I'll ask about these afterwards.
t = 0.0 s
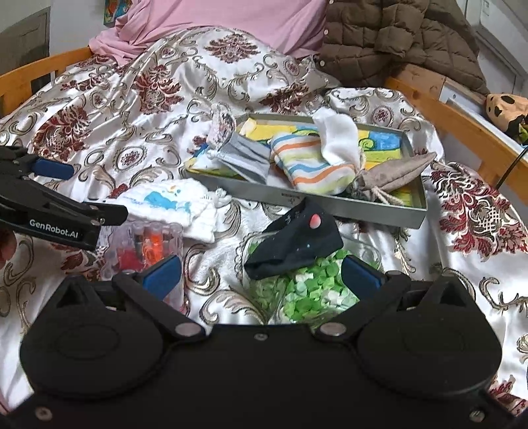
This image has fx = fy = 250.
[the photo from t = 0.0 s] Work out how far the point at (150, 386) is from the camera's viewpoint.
0.038 m
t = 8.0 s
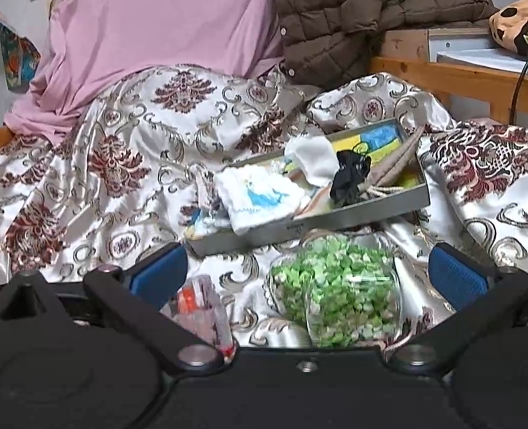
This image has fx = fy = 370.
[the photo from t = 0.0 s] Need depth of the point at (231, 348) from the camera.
0.053 m
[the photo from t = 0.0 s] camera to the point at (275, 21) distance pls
0.956 m
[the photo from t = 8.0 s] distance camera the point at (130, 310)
0.078 m
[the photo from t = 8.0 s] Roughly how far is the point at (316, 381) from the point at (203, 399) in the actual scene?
0.018 m
